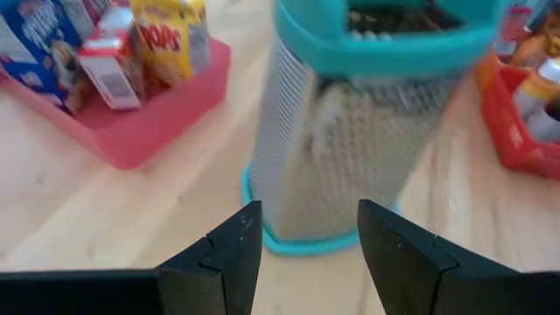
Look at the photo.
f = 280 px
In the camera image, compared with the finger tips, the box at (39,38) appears higher.
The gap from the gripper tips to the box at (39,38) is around 334 mm.
